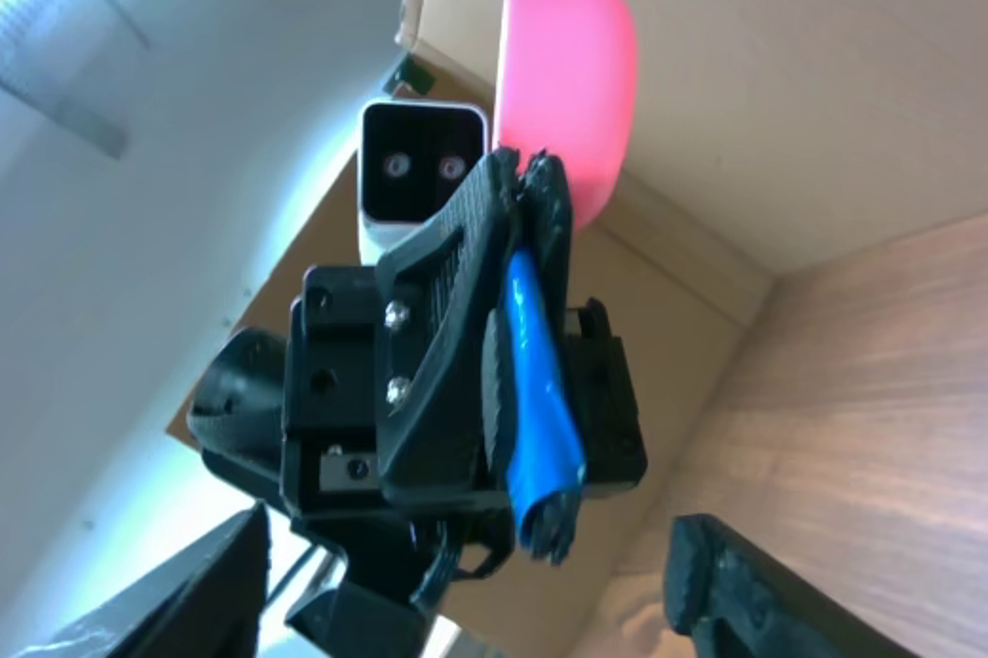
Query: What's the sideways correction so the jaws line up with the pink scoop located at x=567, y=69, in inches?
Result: Close to 0.8 inches right.
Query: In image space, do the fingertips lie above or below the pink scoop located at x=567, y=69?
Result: In the camera image, the fingertips are below the pink scoop located at x=567, y=69.
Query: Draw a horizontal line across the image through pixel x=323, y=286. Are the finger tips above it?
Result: No.
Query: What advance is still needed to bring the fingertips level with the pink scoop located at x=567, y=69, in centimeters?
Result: Roughly 8.2 centimeters ahead of the tips.
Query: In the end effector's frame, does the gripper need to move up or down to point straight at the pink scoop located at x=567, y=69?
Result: You'd move up.
